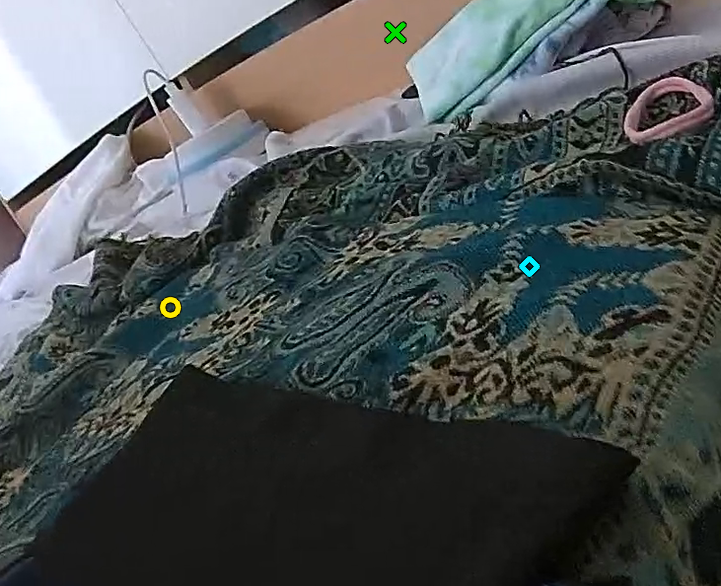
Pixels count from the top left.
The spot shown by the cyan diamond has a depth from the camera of 264 millimeters.
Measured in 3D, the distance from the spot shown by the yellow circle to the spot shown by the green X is 476 millimeters.
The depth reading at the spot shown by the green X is 797 millimeters.
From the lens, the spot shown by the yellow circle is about 468 millimeters away.
